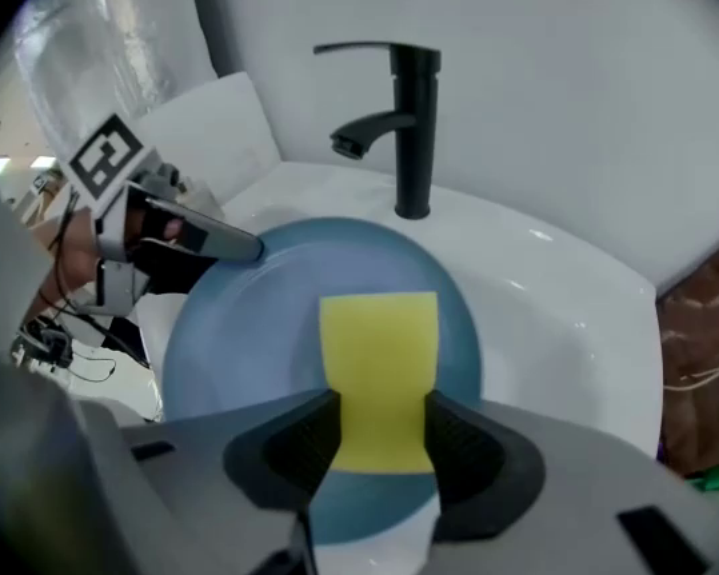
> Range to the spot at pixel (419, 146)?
The depth of the spot at pixel (419, 146) is 0.166 meters.
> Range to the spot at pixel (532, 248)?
The depth of the spot at pixel (532, 248) is 0.177 meters.
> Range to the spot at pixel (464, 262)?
The depth of the spot at pixel (464, 262) is 0.192 meters.
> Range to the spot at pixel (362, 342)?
The depth of the spot at pixel (362, 342) is 0.096 meters.
